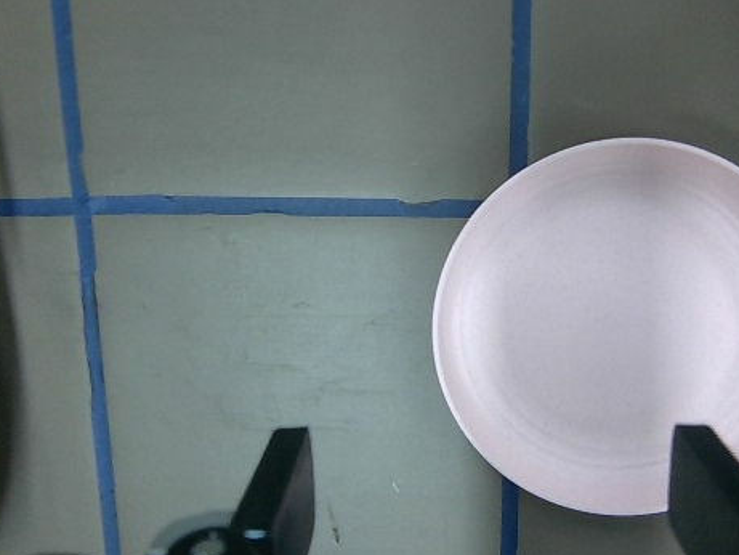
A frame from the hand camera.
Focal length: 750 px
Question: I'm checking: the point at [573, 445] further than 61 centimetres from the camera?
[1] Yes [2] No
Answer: 2

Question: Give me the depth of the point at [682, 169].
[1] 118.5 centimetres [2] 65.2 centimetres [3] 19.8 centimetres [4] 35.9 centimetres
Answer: 4

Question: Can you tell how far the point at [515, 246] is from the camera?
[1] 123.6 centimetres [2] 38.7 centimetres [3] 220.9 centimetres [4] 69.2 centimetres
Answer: 2

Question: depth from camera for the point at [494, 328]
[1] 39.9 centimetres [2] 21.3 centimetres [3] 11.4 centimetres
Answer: 1

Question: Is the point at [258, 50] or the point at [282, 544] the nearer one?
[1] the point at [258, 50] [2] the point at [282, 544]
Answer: 2

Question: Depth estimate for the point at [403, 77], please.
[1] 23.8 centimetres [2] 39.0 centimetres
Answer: 2

